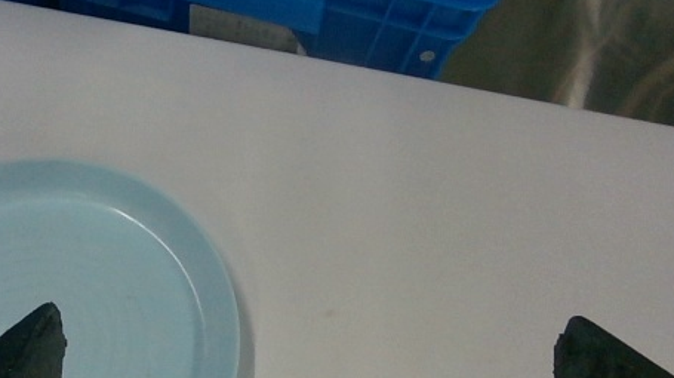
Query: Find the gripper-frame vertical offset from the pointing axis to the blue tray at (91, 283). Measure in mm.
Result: Down: 109 mm.
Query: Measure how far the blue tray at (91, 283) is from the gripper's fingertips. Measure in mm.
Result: 201 mm.
